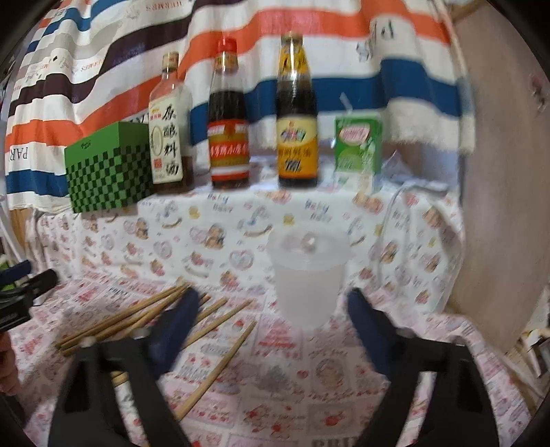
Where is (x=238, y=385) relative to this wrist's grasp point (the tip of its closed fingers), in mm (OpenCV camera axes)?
(-34, 108, 29)

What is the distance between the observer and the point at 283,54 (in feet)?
0.728

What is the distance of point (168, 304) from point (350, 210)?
11.53 inches

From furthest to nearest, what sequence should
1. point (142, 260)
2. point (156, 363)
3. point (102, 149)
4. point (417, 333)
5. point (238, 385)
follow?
point (142, 260) > point (102, 149) > point (417, 333) > point (238, 385) > point (156, 363)

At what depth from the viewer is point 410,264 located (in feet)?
0.891

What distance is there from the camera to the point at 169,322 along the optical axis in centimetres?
7.9

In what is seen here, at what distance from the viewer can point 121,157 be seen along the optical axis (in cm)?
23.4

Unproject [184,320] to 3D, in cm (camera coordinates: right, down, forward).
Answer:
(-4.3, 4.3, 9.0)

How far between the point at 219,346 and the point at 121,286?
0.783 ft

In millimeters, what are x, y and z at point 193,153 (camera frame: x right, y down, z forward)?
(-136, -133, 321)

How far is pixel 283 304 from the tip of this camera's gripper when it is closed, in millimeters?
125

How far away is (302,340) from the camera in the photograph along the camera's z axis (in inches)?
8.44

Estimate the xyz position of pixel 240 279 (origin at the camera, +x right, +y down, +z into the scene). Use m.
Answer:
(-0.052, 0.073, 0.319)

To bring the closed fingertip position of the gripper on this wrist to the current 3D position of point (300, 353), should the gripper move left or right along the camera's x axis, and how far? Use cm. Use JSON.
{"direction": "right", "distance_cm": 2.8}

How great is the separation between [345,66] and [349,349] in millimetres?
403

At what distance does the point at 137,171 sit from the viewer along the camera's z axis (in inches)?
10.86

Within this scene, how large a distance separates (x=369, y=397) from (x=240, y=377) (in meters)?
0.124

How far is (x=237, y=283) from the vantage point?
1.055 feet

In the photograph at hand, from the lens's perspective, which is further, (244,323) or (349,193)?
(349,193)

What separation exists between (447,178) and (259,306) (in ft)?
1.259

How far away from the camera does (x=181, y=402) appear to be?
13.0cm

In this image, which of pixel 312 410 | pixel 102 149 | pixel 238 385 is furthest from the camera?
pixel 102 149

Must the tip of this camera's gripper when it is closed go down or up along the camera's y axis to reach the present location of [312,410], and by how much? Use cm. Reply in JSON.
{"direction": "down", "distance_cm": 11.5}

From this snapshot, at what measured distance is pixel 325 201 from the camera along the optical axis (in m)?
0.267

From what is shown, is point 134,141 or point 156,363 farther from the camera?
point 134,141

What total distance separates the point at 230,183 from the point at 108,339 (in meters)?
0.284

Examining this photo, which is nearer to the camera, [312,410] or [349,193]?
[312,410]
